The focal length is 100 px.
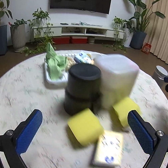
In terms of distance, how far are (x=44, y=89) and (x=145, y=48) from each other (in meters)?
2.928

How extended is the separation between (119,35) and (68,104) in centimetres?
238.6

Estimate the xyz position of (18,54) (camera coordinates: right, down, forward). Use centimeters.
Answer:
(-113.9, -51.1, 149.2)

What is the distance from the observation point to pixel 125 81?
22.9 centimetres

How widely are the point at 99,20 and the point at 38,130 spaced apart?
2.466m

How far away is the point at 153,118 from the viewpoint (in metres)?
0.262

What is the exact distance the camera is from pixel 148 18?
6.504 ft

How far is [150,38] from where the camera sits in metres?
2.357

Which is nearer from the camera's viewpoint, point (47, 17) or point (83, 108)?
point (83, 108)

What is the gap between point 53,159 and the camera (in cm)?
15.8

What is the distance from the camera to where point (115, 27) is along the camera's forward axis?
6.757ft

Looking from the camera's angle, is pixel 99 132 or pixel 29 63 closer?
pixel 99 132

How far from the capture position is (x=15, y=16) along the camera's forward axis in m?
1.303

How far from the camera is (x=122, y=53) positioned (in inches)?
79.15

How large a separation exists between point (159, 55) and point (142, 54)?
637mm

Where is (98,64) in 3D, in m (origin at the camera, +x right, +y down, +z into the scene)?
(0.033, -0.045, 0.233)

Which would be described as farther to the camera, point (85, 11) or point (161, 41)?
point (161, 41)
